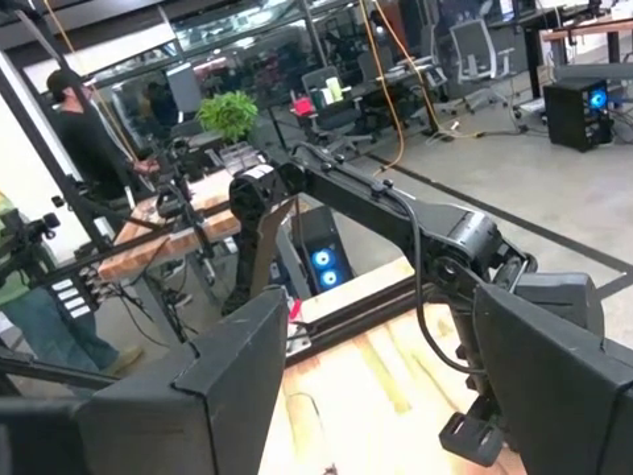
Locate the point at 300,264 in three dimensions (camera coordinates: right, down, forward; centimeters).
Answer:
(-7.0, 12.2, 197.4)

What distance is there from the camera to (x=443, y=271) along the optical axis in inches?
14.90

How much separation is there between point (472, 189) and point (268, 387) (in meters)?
3.429

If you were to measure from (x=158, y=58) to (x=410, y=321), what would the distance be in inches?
192.00

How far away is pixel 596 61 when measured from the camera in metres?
3.344

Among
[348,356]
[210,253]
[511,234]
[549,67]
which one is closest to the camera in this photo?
[348,356]

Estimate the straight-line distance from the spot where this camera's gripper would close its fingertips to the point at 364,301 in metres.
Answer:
0.722

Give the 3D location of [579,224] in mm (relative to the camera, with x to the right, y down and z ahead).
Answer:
(1499, -71, 2326)

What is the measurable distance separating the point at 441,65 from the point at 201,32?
9.137 feet

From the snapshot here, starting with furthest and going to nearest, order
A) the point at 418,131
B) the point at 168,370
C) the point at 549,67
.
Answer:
the point at 418,131 > the point at 549,67 > the point at 168,370

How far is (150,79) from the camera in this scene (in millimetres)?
4563

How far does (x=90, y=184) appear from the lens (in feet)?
8.673

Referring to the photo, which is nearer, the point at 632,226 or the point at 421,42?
the point at 632,226

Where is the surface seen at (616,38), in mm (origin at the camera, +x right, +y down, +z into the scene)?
(2289, -1515, 3062)

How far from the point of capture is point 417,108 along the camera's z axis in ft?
17.041

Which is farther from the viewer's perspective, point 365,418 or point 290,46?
point 290,46

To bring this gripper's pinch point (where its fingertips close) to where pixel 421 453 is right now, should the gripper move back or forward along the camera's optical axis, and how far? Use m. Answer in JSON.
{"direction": "forward", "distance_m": 0.405}

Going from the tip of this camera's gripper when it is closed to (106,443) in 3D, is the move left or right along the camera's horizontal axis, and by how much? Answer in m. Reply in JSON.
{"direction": "left", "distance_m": 0.037}

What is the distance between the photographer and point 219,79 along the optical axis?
188.73 inches

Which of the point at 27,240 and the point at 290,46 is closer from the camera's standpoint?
the point at 27,240

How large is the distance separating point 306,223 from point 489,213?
1326 mm

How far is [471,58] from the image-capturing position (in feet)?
16.118

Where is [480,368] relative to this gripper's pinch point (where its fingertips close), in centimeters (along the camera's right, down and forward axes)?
(14.4, 11.3, 30.6)

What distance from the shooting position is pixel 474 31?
15.395 ft

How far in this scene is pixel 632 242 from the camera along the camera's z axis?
202.1 centimetres

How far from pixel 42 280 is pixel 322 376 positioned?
58.07 inches

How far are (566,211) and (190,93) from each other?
103.54 inches
